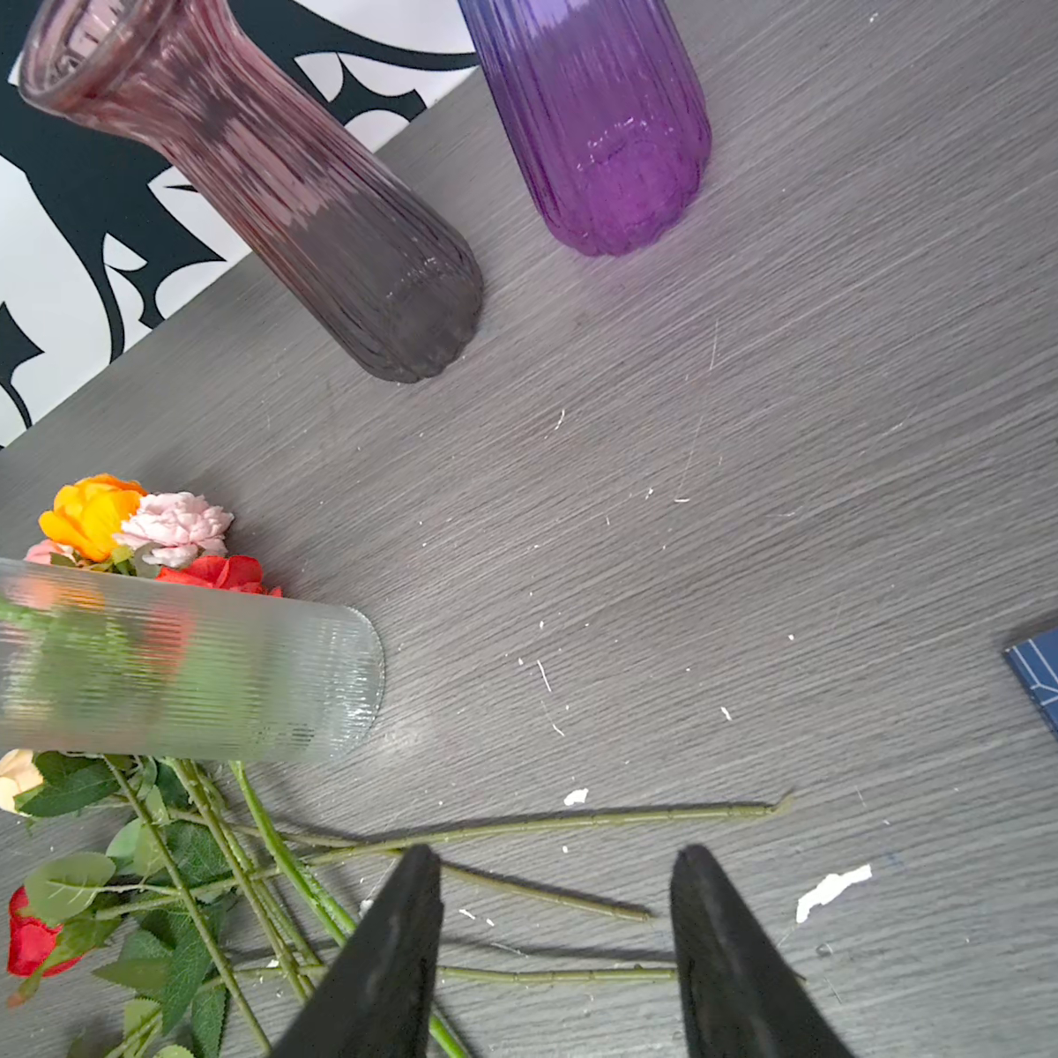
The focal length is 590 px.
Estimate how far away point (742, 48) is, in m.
0.356
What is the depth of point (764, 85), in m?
0.342
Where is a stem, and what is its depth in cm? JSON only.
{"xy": [223, 967], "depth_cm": 32.6}
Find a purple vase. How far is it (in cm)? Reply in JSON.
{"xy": [588, 63], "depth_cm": 26.0}
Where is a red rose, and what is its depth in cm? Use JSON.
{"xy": [29, 935], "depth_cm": 36.4}
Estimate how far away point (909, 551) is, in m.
0.250
